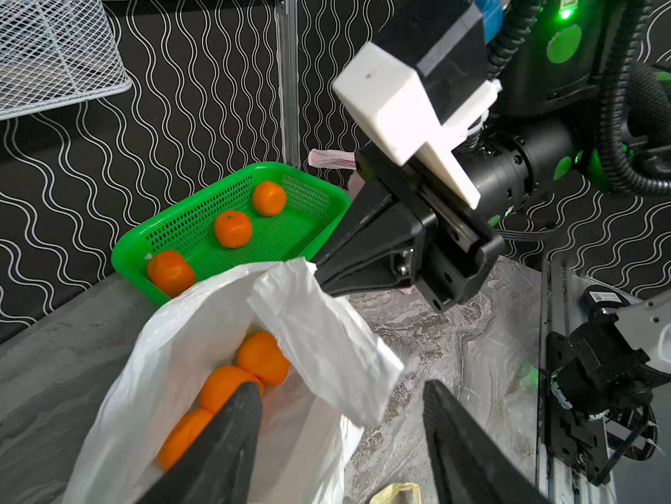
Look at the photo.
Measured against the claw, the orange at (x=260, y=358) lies left.
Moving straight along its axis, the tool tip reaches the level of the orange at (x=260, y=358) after 194 mm.
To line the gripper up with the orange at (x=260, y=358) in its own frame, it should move 108 mm left and 202 mm down.
